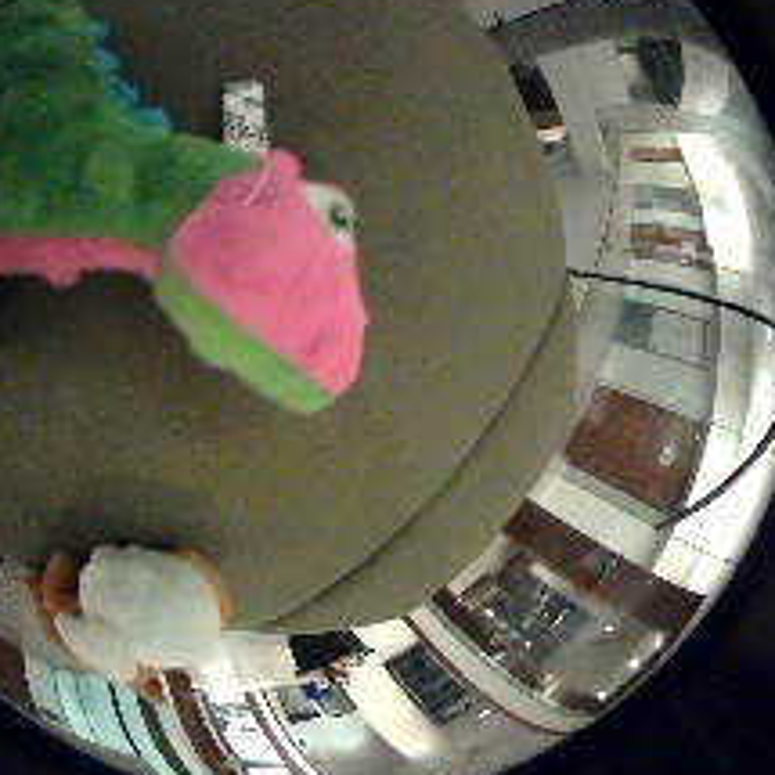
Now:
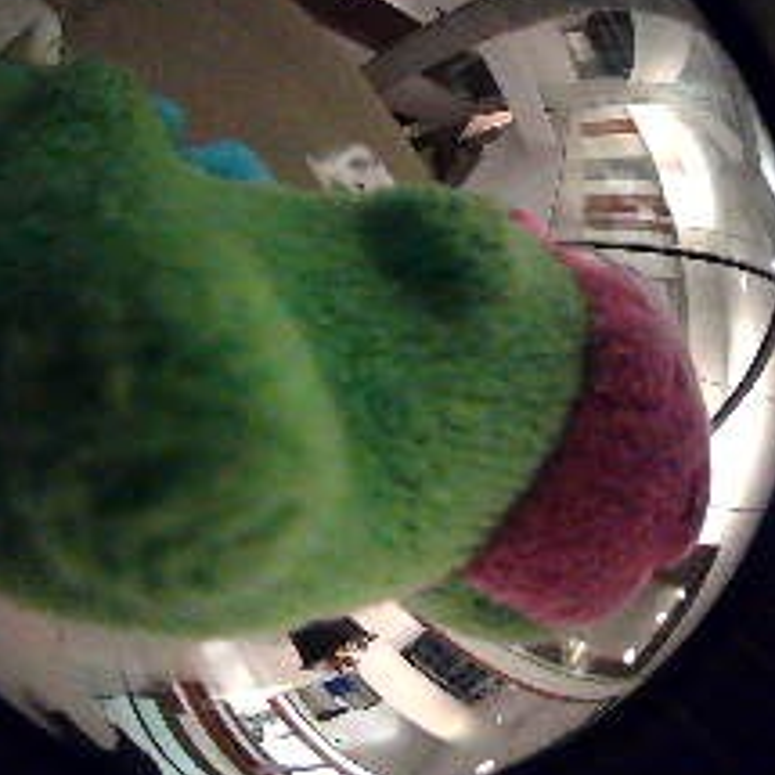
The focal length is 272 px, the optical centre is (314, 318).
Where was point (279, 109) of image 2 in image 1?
[457, 86]
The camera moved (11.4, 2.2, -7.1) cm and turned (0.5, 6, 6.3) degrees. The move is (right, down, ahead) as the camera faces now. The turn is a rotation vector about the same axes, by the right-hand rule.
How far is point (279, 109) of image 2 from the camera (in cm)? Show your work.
Same point in image 1: (457, 86)
Lens distortion: too large to triangulate
Depth ≈ 24.0 cm
